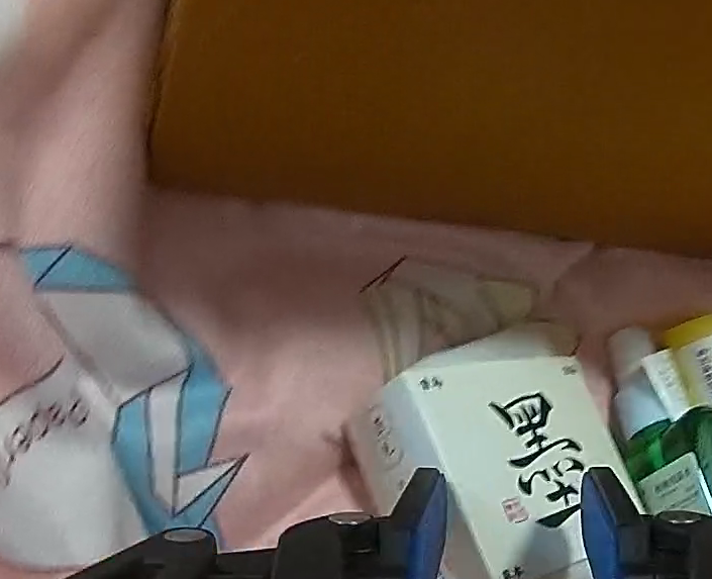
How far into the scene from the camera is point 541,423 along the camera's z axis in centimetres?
18.2

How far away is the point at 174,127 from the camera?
6.94 inches

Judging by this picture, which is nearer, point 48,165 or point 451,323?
point 48,165

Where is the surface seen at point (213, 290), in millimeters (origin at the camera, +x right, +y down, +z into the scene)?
(-37, 0, 194)

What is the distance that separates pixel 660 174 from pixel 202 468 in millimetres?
147

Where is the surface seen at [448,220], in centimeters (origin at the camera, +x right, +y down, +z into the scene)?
(2.8, -2.1, 22.8)

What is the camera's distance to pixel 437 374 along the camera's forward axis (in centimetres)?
17.6

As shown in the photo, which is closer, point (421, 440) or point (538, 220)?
point (421, 440)

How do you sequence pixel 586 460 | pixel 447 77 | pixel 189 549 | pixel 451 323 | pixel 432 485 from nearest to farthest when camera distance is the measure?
pixel 189 549, pixel 432 485, pixel 447 77, pixel 586 460, pixel 451 323

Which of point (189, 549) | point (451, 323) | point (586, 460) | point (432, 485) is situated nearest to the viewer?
point (189, 549)

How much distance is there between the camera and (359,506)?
18.6 centimetres

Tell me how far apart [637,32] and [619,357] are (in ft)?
0.386

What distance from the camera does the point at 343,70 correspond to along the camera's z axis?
0.519 feet

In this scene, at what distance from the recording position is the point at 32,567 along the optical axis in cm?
13.3

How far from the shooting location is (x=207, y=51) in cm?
15.1

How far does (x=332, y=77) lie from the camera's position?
16.0cm

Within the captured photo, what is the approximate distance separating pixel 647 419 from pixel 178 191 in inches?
5.99

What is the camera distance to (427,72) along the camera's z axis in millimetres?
159

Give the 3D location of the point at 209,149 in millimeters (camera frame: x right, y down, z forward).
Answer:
(-38, -35, 186)

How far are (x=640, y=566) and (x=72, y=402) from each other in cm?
11.2

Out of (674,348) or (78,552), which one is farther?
(674,348)

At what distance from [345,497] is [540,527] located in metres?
0.050

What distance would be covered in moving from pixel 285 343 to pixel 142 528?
0.061 metres
